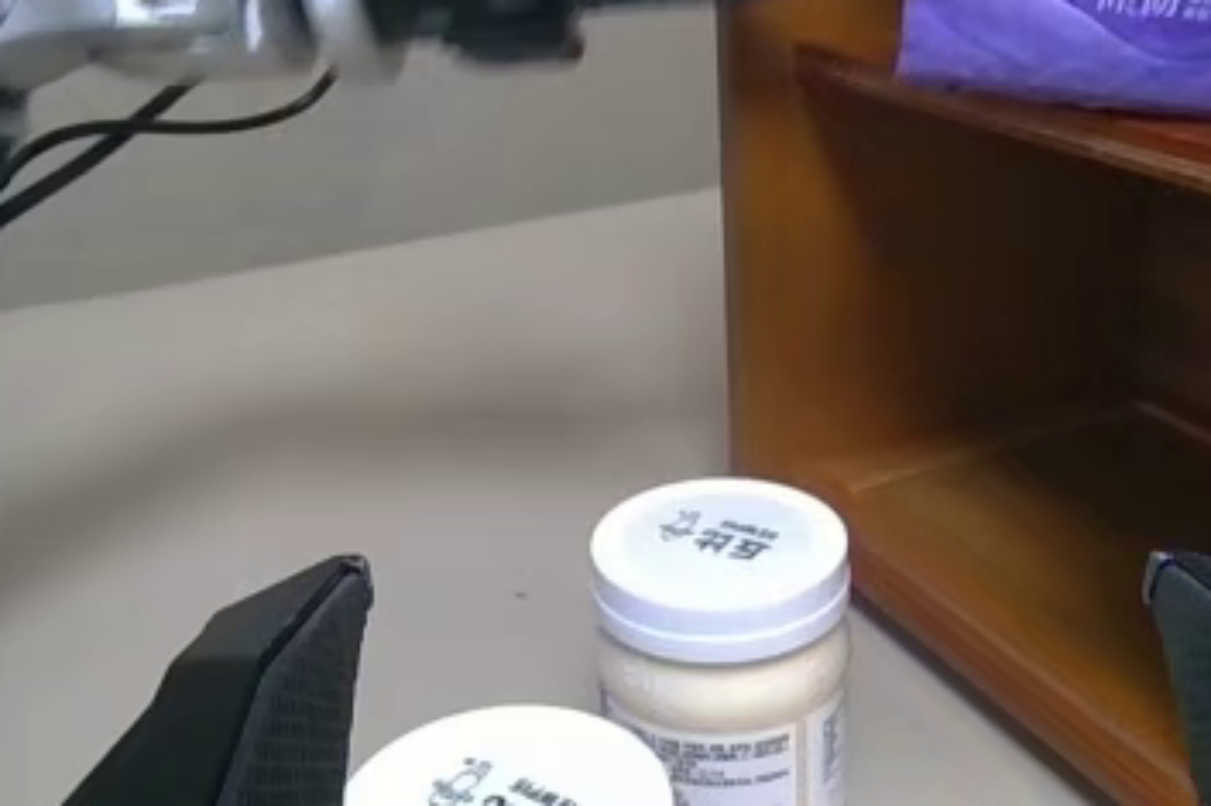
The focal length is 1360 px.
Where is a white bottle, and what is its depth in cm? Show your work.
Pixel: (718, 574)
Opposite edges: (605, 709), (842, 709)
Size in the image = 842 - 605 = 237 px
Physical size ≈ 4.8 cm
Distance = focal length * physical size / size in the image = 1360 * 4.8 / 237 = 27.5 cm
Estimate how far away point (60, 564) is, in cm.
43.9
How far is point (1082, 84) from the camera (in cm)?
28.3
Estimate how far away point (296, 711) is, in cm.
9.1
